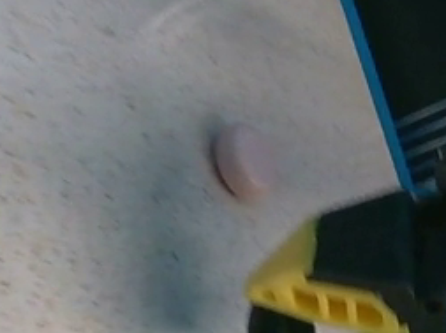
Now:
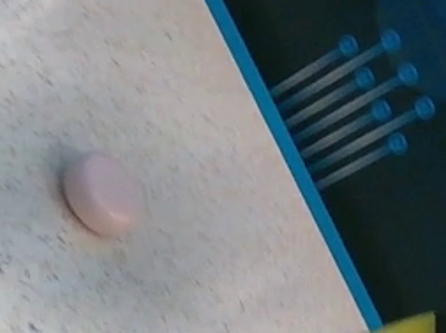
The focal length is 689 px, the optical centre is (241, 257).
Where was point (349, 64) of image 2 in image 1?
out of view
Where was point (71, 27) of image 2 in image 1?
[237, 22]
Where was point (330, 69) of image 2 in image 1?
out of view
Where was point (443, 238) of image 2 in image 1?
out of view
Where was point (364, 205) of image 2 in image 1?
out of view
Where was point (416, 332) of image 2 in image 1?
out of view
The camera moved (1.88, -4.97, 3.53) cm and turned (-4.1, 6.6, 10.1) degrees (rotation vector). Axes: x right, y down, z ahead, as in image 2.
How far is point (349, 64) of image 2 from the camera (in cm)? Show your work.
In image 1: out of view, so can't triangulate
Estimated depth ≈ 69.3 cm
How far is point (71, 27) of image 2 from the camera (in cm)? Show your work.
In image 1: (237, 22)
Lens distortion: small
Without the rotation = (237, 22) rotated by (4.1, -6.6, -10.1) degrees = (109, -26)
Disparity in y = -26 - 27 = -53 px
Pixels from centre = -26 - 257 = -283 px
Depth = (focal length * move down - pixels from centre * move ahead) / disparity = (689 * (-4.97) - (-283) * 3.53) / (-53) = (-3424.33 - (-998.99)) / (-53) = -2425.34 / (-53) = 45.8 cm
